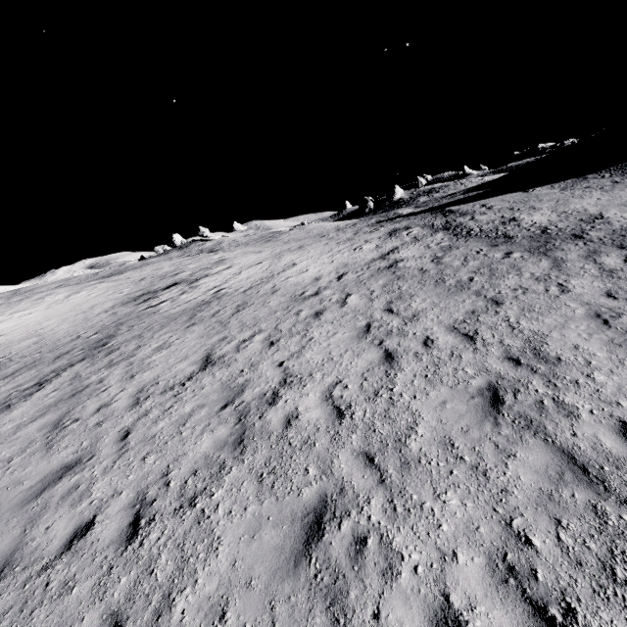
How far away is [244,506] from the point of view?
205 inches

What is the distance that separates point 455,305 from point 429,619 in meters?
8.10

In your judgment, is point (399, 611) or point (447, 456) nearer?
point (399, 611)

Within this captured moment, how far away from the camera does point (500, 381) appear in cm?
656

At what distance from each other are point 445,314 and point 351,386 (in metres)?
4.12

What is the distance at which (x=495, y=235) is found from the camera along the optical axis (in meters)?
15.6

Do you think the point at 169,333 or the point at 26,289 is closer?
the point at 169,333

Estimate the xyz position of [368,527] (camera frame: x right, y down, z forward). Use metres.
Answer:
(0.80, 3.08, 4.50)

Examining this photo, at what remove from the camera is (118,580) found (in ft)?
15.0

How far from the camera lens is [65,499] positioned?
6.13 m

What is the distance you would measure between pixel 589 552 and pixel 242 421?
596 cm

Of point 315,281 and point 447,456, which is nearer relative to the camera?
point 447,456

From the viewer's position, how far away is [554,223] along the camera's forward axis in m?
15.2

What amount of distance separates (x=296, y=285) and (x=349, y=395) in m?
8.85

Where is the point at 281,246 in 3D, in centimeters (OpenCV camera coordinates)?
(-302, -635, 2969)

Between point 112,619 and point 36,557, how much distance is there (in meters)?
2.13

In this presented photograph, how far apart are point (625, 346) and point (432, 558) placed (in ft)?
20.7

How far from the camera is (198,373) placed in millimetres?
9453

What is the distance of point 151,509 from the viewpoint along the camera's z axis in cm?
552

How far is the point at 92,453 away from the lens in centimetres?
719

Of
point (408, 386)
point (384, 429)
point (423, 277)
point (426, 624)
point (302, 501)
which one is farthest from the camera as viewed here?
point (423, 277)

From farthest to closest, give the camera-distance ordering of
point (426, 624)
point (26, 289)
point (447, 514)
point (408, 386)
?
1. point (26, 289)
2. point (408, 386)
3. point (447, 514)
4. point (426, 624)

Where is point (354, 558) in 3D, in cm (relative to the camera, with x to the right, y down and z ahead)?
(54, 328, 419)
